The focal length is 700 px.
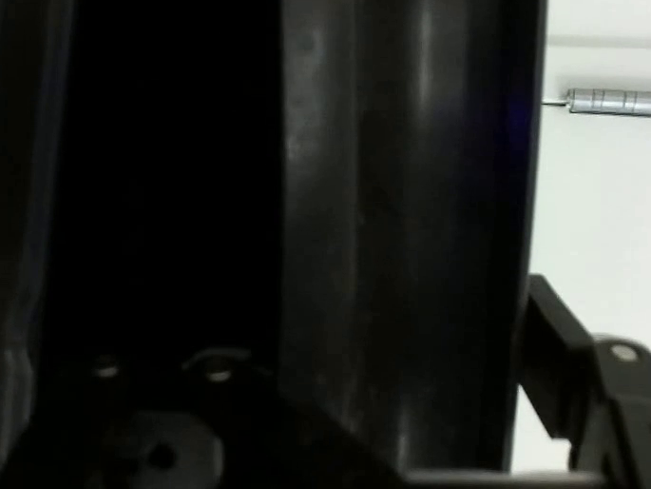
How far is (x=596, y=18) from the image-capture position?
2.082 feet

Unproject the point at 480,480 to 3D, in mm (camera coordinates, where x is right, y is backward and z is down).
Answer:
(21, -98, 33)

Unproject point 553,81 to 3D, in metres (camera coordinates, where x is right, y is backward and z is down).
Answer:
(0.204, -0.639, -0.147)

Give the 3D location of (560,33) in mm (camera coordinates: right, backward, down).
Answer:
(211, -643, -191)

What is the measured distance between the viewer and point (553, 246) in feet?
2.075

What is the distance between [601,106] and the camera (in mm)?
622

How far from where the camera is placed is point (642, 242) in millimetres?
617

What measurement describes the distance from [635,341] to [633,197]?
528 mm

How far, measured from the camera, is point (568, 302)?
2.057 ft

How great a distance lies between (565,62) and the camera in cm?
63.8

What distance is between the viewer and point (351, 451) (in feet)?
0.304

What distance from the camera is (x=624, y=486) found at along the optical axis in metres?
0.096

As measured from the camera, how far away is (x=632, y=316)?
2.020 feet
